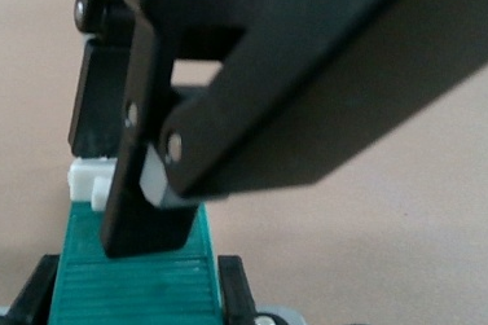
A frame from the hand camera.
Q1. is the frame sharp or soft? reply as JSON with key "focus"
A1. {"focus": "soft"}

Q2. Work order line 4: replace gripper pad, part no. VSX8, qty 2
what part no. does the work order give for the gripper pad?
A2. The part number given is VSX8.

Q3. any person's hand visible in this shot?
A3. No, there's no hand in view.

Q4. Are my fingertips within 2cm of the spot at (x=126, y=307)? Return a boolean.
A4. false

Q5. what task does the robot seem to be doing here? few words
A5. Unclear, no obvious task in view

